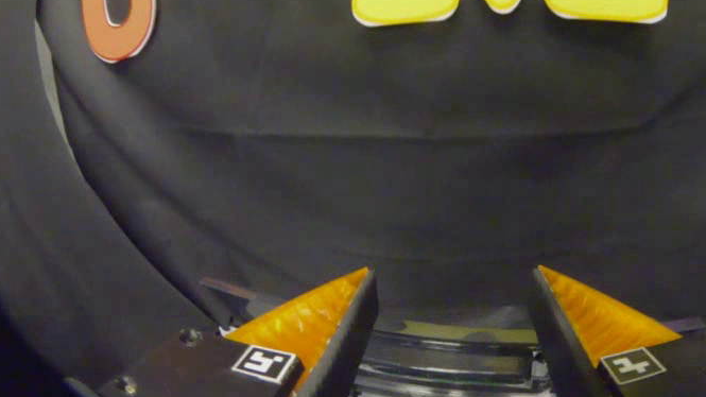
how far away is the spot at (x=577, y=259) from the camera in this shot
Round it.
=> Approximately 53 centimeters.
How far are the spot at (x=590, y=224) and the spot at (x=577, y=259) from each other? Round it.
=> Approximately 11 centimeters.
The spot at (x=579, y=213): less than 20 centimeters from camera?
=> No.
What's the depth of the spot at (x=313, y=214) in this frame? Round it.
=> Approximately 59 centimeters.
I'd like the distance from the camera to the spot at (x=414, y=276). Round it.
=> Approximately 65 centimeters.
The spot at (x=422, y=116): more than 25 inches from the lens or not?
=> No.
